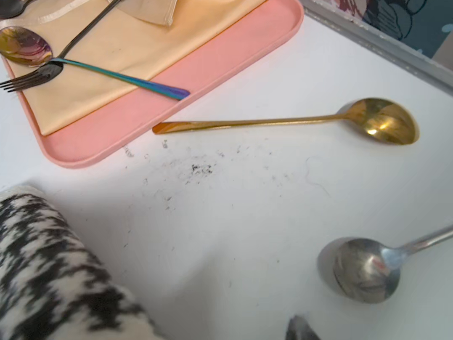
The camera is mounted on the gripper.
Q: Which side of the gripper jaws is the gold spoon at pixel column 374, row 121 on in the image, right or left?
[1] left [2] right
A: [2]
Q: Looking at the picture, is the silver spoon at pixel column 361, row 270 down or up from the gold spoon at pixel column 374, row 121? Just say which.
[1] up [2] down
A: [2]
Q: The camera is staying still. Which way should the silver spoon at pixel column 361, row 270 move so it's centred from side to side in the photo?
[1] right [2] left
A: [2]
